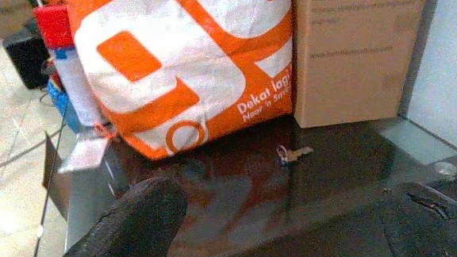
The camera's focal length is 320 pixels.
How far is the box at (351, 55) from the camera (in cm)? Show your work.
Physical size ≈ 18.0 cm
Opposite edges: (296, 55), (411, 55)
Apparent size = 411 − 296 = 115 px
Depth = focal length × physical size ÷ apparent size = 320 × 18.0 ÷ 115 = 50.1 cm
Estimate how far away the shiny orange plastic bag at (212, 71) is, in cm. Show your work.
Physical size ≈ 29.3 cm
Opposite edges: (84, 71), (291, 71)
Apparent size = 291 − 84 = 207 px
Depth = focal length × physical size ÷ apparent size = 320 × 29.3 ÷ 207 = 45.3 cm
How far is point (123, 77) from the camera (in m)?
0.415
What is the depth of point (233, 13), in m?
0.410
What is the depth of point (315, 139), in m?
0.514
